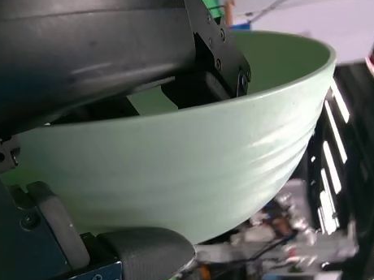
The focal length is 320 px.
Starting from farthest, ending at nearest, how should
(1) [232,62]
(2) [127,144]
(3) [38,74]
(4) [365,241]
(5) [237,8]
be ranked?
1. (4) [365,241]
2. (5) [237,8]
3. (1) [232,62]
4. (2) [127,144]
5. (3) [38,74]

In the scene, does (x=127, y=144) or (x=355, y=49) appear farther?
(x=355, y=49)

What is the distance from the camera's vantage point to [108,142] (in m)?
0.08

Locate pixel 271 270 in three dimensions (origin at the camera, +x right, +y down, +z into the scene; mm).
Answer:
(853, 1319, 3134)

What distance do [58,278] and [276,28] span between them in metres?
2.16

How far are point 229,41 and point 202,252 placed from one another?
2.84 meters

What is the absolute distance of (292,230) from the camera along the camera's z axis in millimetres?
2602

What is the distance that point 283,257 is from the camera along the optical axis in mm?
2610

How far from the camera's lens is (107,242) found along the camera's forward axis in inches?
3.19

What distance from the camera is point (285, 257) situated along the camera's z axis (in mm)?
2603

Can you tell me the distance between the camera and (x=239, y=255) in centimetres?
265.5

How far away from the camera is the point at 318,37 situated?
6.784 feet

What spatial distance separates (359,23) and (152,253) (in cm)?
228.5

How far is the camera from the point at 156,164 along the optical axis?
0.268 ft

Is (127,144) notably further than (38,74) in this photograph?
Yes

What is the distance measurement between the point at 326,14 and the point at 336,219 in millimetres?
3912

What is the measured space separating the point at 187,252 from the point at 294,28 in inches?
85.06

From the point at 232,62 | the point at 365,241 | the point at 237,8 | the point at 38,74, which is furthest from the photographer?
the point at 365,241

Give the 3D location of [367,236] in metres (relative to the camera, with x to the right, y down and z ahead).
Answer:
(2.885, 1.547, 4.873)

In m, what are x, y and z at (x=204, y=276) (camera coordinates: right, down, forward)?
(0.159, 1.243, 2.843)

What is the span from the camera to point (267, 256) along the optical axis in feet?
8.64
